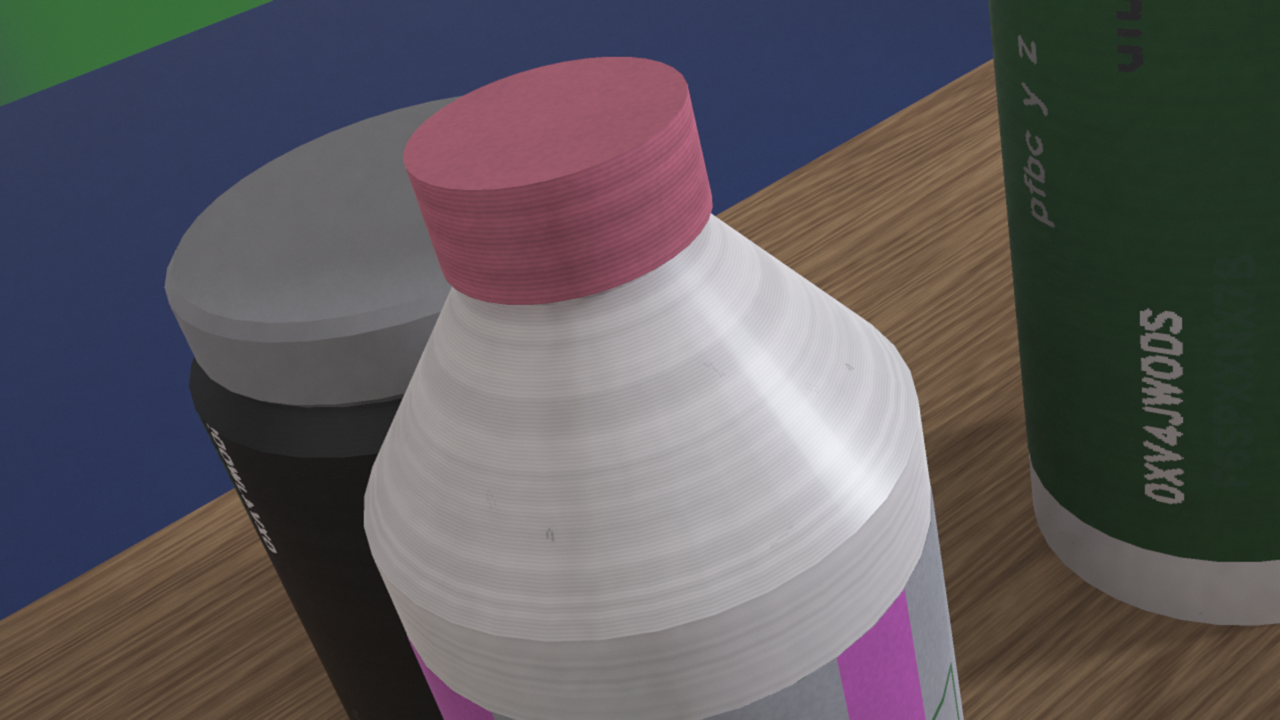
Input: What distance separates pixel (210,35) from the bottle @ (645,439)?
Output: about 448.0 cm
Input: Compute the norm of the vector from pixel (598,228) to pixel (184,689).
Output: about 19.6 cm
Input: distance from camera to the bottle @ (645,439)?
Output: about 13.6 cm
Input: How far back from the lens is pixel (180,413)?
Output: about 238.2 cm
